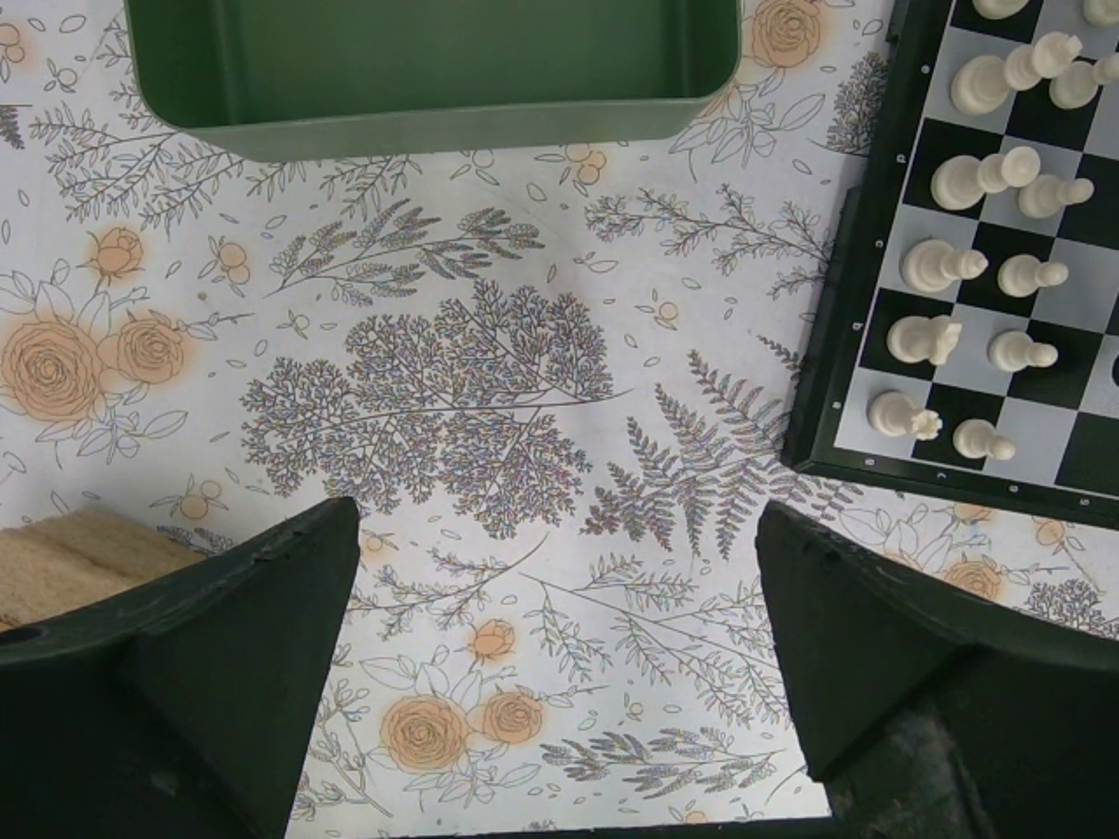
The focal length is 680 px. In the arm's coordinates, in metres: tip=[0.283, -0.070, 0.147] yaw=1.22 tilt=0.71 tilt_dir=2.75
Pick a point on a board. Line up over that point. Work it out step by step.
Board: pixel (869, 458)
Spot straight below the gripper: (544, 420)
Offset right in the picture ≈ 0.132 m
Offset up in the picture ≈ -0.011 m
Picture right, in the arm's axes = (cos(yaw), sin(yaw)) = (cos(1.22), sin(1.22)) = (0.344, 0.939)
Picture up, in the arm's axes = (-sin(yaw), cos(yaw)) = (-0.939, 0.344)
Move = offset right * picture right + offset up * picture up = 0.132 * (0.344, 0.939) + (-0.011) * (-0.939, 0.344) = (0.056, 0.120) m
Target = tip + move = (0.283, -0.070) + (0.056, 0.120) = (0.339, 0.050) m
Length of the move = sqrt(0.056^2 + 0.120^2) = 0.132 m
Already lined up (within 0.02 m)? 0.132 >= 0.02, so no
